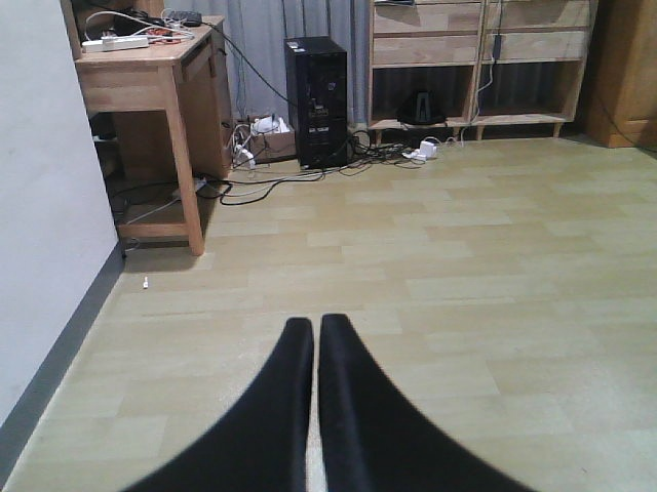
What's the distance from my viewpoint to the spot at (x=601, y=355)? Around 140 centimetres.
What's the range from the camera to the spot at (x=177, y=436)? Around 121 centimetres.
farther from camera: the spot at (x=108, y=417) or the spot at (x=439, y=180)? The spot at (x=439, y=180).
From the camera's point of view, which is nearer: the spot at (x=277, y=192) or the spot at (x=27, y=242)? The spot at (x=27, y=242).
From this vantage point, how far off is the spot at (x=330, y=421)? Around 10 centimetres.
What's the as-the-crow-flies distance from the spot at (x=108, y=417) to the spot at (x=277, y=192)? Around 138 centimetres.
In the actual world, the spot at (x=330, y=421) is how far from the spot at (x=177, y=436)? Around 125 centimetres.
